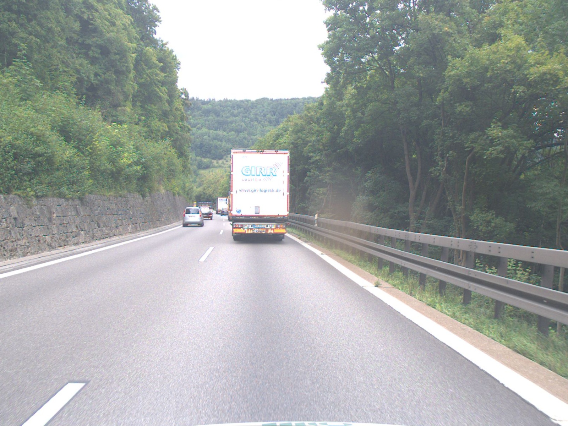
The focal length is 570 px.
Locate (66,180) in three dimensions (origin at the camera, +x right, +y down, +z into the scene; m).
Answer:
(-8.29, -1.20, 21.78)

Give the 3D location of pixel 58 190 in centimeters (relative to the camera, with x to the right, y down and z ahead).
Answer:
(-833, -78, 2108)

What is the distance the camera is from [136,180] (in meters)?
36.6

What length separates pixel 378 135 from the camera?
38.7m

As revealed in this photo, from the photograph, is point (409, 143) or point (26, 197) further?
point (409, 143)

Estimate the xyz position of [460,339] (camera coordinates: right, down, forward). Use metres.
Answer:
(2.16, 1.48, 7.08)

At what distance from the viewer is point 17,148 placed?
55.8ft

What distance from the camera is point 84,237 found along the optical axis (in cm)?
2248

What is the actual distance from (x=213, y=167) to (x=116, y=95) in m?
35.7

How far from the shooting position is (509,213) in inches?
867

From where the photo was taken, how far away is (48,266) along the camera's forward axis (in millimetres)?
14445

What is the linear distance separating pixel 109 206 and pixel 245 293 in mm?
19561

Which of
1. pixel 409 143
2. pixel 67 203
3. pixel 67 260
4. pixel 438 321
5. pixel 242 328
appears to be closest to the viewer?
pixel 242 328

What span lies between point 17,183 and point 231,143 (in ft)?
29.9

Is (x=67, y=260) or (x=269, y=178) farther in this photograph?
(x=269, y=178)

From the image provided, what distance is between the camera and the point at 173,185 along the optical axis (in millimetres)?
63465

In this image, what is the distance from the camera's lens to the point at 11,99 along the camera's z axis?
20566mm

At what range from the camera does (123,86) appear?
56.9 m

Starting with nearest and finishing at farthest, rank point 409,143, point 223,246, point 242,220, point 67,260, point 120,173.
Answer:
point 67,260, point 223,246, point 242,220, point 120,173, point 409,143

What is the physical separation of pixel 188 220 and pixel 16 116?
2855cm

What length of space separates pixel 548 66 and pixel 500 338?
31.9ft

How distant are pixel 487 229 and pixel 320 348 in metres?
15.7

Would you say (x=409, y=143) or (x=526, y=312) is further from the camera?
(x=409, y=143)
